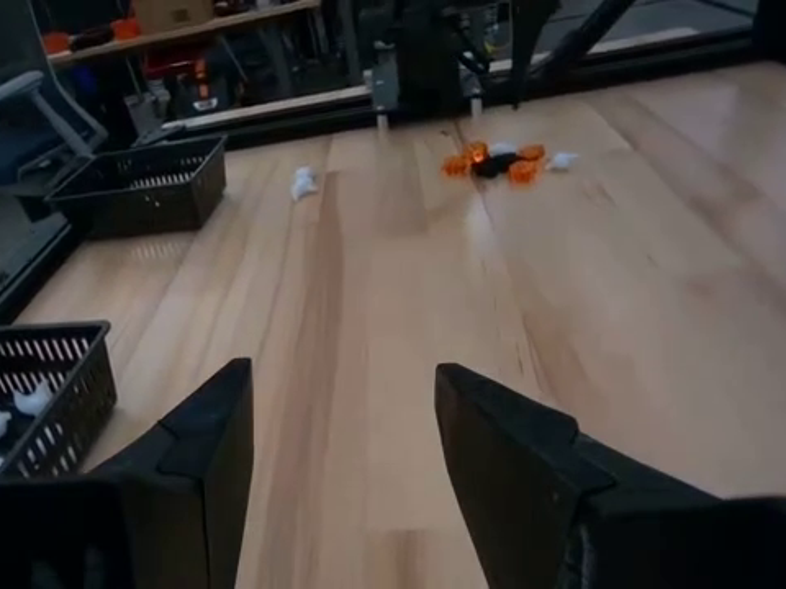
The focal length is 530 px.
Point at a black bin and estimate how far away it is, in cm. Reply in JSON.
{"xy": [146, 190], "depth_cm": 47.6}
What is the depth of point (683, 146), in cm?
44.4
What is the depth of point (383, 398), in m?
0.29
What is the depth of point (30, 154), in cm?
207.3
